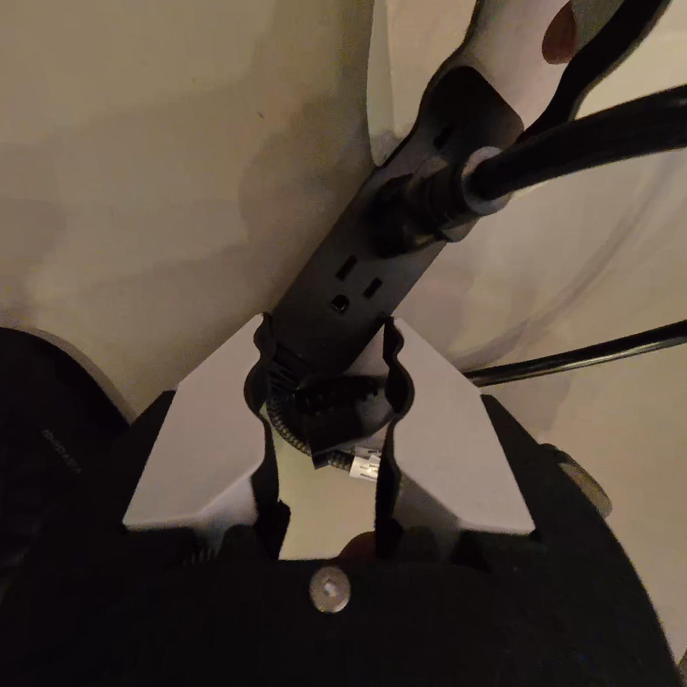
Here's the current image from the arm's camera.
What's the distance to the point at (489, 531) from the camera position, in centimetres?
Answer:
Estimated at 6.2cm.
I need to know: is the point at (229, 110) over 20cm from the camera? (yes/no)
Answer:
No
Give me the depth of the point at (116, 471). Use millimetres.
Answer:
That's 67mm.
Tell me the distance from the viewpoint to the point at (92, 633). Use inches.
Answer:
It's about 1.7in away.
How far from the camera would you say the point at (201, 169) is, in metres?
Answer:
It's about 0.139m away.
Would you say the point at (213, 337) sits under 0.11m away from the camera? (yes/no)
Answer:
No
